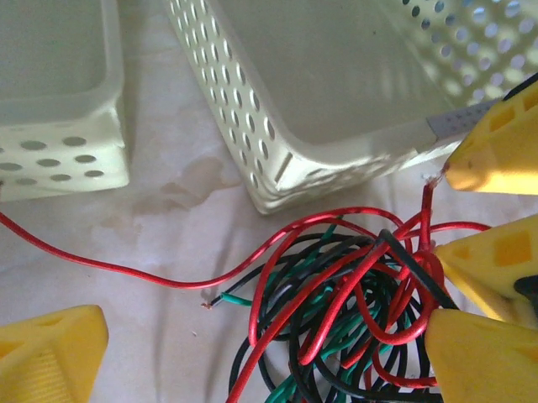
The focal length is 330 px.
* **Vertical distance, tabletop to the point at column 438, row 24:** 1.3 inches
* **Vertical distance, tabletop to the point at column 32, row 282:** 0.0 inches
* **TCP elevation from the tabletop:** 3.2 inches
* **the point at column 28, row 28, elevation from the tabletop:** 0.0 inches
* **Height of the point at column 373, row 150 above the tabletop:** 3.3 inches
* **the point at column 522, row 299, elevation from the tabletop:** 4.2 inches
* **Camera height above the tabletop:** 7.0 inches
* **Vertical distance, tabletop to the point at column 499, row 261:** 4.1 inches
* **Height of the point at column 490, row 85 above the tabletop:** 1.4 inches
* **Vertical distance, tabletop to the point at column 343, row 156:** 3.3 inches
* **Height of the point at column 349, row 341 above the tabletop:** 0.7 inches
